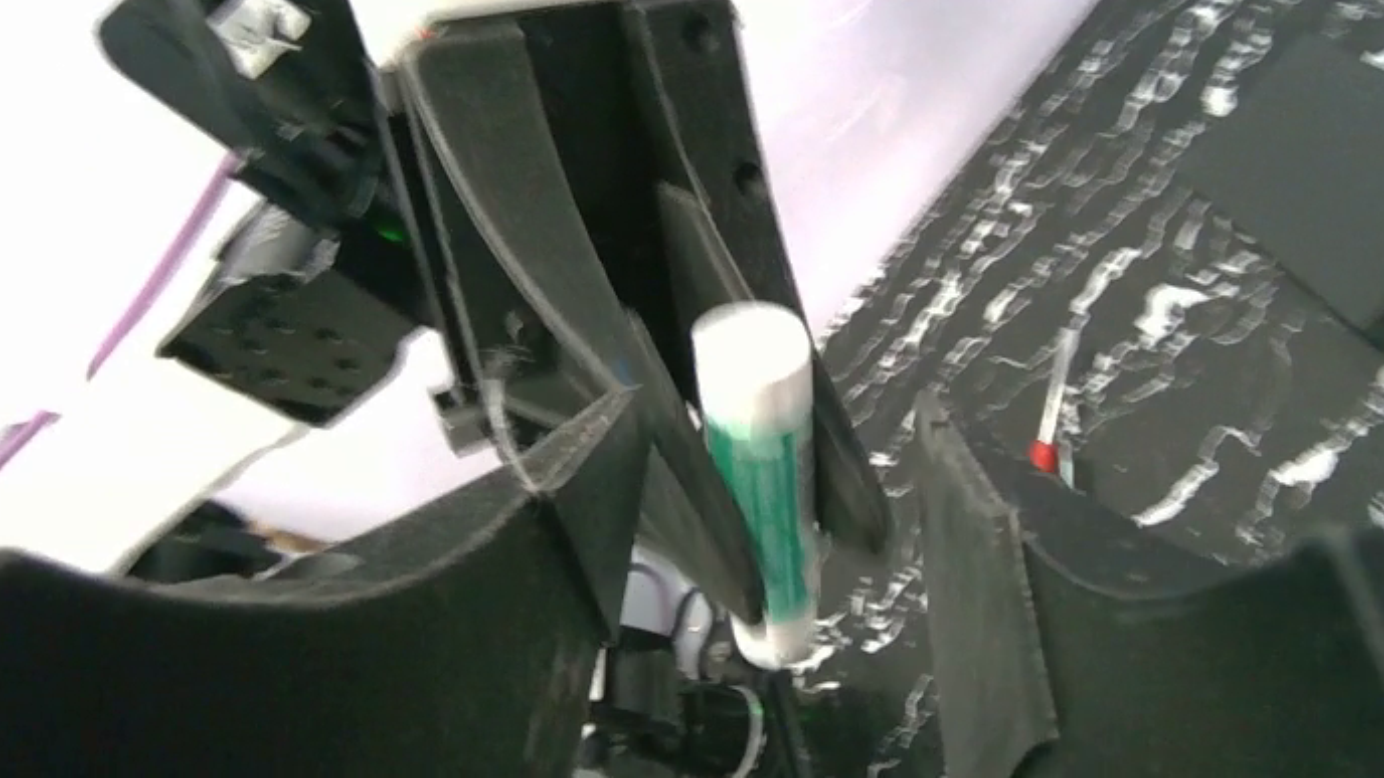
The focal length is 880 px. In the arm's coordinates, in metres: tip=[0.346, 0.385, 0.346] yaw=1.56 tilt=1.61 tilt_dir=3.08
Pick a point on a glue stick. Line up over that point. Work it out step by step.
Glue stick: at (753, 344)
Spot straight below the gripper: (776, 407)
Offset right in the picture: about 0.003 m
Offset up in the picture: about 0.007 m
Picture right, in the arm's axes = (cos(yaw), sin(yaw)) = (cos(1.56), sin(1.56)) = (0.011, 1.000)
Picture up, in the arm's axes = (-sin(yaw), cos(yaw)) = (-1.000, 0.011)
Move = offset right * picture right + offset up * picture up = 0.003 * (0.011, 1.000) + 0.007 * (-1.000, 0.011) = (-0.007, 0.003) m
Goal = tip + move = (0.346, 0.385) + (-0.007, 0.003) = (0.339, 0.388) m
Distance to move = sqrt((-0.007)^2 + 0.003^2) = 0.008 m
Lined up before moving (within 0.02 m)? 0.008 < 0.02, so yes
